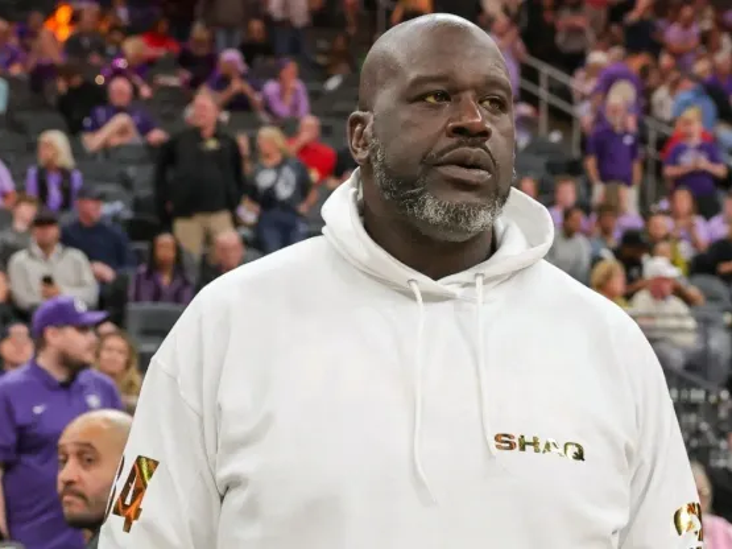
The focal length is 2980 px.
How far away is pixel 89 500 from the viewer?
376 inches

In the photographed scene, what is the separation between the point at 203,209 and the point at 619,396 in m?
12.9

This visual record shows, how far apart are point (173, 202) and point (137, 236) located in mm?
319

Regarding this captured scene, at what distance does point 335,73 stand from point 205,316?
18.6 metres

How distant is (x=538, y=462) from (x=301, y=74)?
1851 centimetres

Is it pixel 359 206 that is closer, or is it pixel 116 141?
pixel 359 206

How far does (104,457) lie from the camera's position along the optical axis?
9388 millimetres

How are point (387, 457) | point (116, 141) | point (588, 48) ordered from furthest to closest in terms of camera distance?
point (588, 48)
point (116, 141)
point (387, 457)

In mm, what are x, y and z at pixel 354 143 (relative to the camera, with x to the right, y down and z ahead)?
(-18, -204, 4630)

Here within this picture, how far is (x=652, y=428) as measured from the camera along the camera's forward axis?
4.36 m

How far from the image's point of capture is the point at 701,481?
42.7 feet

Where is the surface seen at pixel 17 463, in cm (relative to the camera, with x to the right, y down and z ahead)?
(-132, 72, 1136)

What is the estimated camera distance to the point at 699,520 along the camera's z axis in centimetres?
443

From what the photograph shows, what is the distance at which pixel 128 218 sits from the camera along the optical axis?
17647mm

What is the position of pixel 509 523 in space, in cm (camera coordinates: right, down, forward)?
(19, 34, 404)

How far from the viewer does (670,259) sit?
18.1 metres

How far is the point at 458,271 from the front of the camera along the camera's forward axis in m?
4.51

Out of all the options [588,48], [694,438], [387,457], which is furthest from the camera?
[588,48]

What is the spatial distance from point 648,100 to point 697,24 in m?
1.93

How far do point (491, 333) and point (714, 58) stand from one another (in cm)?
1924

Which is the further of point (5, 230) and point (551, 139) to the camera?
point (551, 139)

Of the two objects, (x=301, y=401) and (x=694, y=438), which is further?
(x=694, y=438)

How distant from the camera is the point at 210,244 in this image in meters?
16.8
